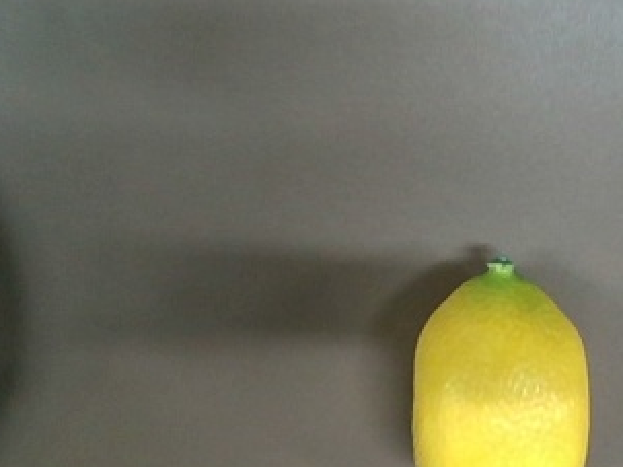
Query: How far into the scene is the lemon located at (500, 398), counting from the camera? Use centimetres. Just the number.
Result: 23.4
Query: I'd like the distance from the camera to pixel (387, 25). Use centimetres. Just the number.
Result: 26.4
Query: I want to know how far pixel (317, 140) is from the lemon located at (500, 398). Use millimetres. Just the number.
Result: 107
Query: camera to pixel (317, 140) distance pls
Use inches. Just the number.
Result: 10.9
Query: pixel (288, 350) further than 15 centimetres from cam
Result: yes
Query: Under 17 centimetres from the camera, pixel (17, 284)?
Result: no
